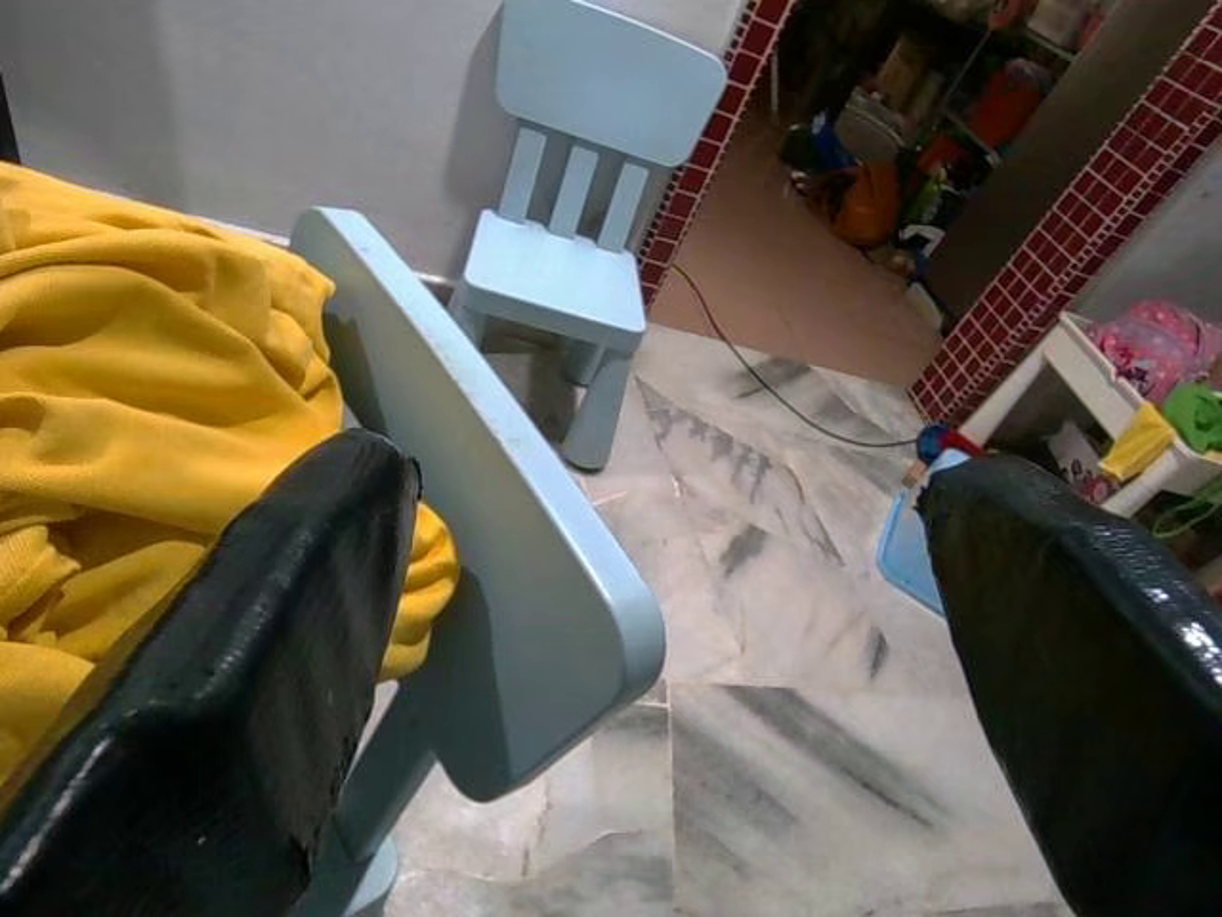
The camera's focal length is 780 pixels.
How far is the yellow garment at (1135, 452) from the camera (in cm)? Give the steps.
True size ≈ 13.1 cm
Edge pixels: (1117, 478), (1162, 417)
Size in the image = √((1162 - 1117)² + (478 - 417)²) = 76 px
Distance = focal length × true size / size in the image = 780 × 13.1 / 76 = 134.4 cm
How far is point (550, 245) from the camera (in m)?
1.29
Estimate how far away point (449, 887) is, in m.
0.83
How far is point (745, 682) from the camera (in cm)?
112.9
